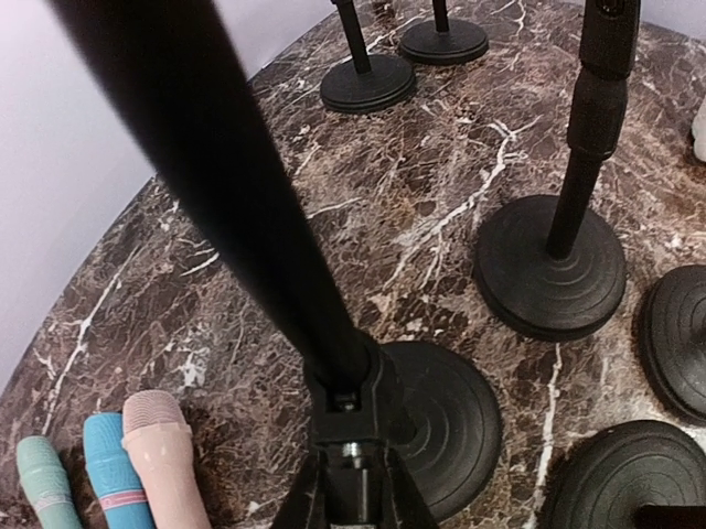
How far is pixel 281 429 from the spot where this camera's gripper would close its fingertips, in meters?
0.15

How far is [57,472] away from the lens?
21.9cm

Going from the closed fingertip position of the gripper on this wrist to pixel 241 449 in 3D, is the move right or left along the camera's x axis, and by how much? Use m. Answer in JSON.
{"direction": "left", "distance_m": 0.070}

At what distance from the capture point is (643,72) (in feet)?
1.02

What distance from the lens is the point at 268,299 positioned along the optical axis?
51mm

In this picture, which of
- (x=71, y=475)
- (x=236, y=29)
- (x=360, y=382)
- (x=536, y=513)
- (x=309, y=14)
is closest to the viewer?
(x=360, y=382)

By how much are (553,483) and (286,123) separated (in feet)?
1.33

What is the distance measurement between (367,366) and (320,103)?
1.260ft

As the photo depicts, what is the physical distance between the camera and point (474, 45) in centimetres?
37.3

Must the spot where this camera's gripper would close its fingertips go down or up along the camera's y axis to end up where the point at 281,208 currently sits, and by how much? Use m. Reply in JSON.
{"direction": "up", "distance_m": 0.060}

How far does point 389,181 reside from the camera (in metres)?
0.31

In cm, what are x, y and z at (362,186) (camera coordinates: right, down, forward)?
(1.6, -6.7, 31.5)

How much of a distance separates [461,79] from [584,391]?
0.33m

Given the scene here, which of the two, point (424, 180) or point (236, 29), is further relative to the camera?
point (236, 29)

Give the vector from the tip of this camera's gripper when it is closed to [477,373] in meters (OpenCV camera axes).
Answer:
(0.069, 0.004, 0.097)

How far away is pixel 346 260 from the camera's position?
0.28m

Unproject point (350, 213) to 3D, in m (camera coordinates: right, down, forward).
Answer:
(0.005, -0.042, 0.303)

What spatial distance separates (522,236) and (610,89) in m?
0.13

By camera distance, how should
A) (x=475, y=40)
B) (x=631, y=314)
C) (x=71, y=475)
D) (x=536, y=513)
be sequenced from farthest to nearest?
(x=475, y=40)
(x=71, y=475)
(x=631, y=314)
(x=536, y=513)

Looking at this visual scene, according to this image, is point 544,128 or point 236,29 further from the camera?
point 236,29

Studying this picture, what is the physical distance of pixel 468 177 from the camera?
29.1 cm

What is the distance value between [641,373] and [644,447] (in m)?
0.05

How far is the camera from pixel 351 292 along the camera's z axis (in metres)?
0.27

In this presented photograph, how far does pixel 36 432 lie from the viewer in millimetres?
270

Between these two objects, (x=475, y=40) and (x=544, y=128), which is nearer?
(x=544, y=128)

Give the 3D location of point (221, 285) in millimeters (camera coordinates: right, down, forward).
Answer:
(-101, 17, 299)

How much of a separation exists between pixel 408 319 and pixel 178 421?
16.5cm
